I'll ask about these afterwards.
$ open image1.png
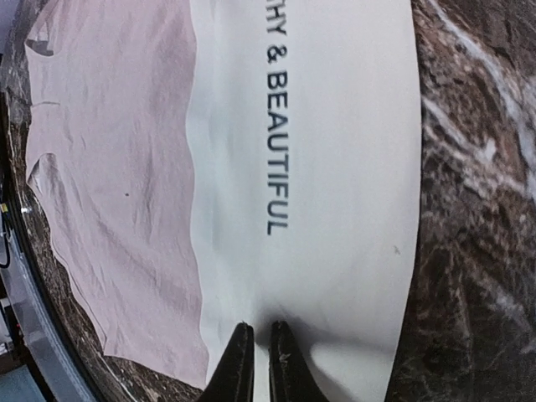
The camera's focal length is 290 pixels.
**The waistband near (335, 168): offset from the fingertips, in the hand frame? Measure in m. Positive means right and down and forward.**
(0.020, -0.063, 0.010)

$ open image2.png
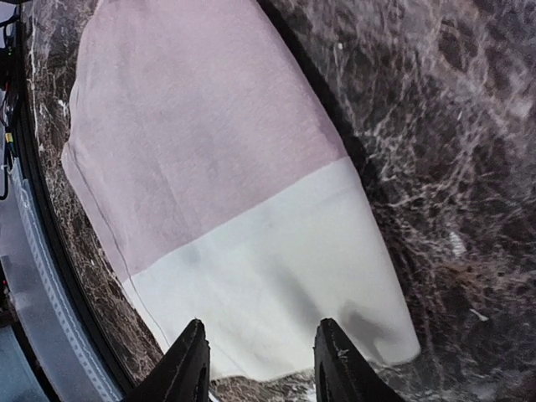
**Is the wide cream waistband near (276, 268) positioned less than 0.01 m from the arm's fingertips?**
no

